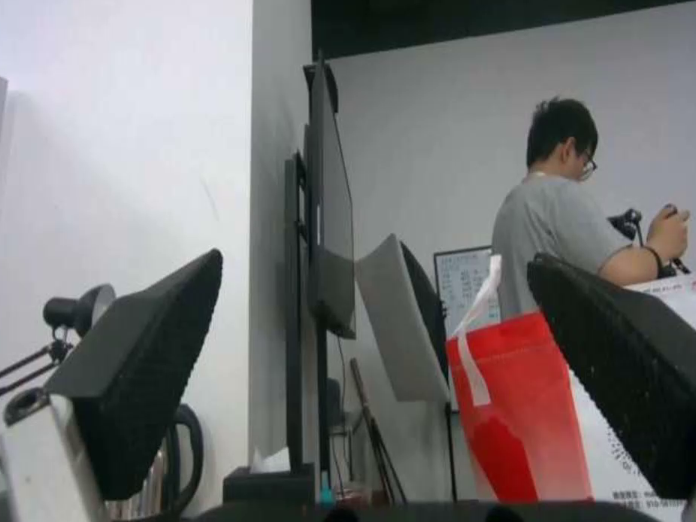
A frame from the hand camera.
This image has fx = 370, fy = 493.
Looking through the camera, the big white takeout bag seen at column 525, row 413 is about 365 millimetres away.
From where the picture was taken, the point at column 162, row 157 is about 1174 millimetres away.
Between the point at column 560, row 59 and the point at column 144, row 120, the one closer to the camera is the point at column 144, row 120.
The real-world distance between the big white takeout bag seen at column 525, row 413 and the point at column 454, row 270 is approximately 2681 millimetres.
